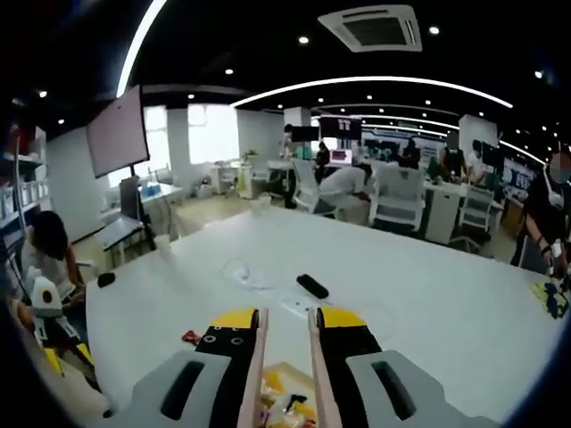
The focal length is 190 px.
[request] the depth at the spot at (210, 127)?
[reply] 453.9cm from the camera.
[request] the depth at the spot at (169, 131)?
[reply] 373.5cm from the camera.
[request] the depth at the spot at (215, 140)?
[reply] 477.2cm from the camera.
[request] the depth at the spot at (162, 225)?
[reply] 210.2cm from the camera.
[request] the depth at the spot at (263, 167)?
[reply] 376.5cm from the camera.
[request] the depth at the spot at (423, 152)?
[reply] 417.4cm from the camera.
